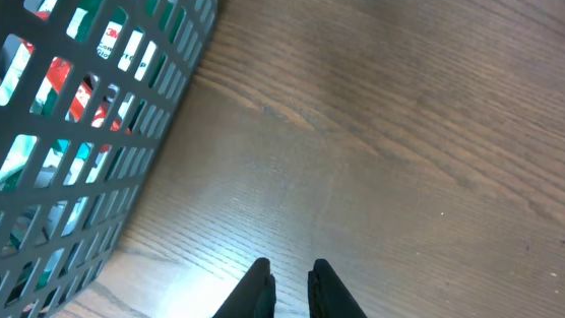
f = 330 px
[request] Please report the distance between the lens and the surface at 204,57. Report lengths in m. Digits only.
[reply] 0.360
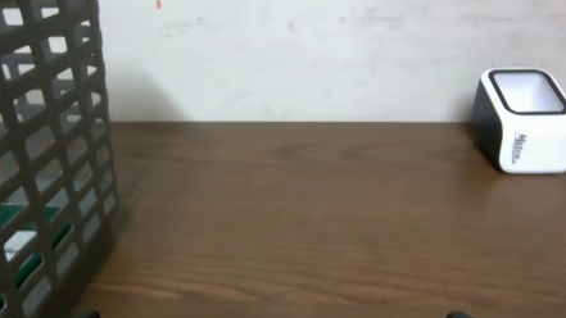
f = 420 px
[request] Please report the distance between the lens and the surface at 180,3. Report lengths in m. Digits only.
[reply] 0.561
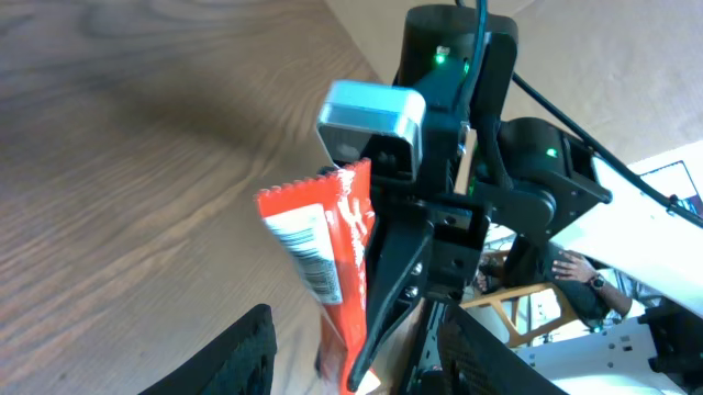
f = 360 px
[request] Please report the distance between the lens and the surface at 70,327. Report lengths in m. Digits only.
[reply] 0.311
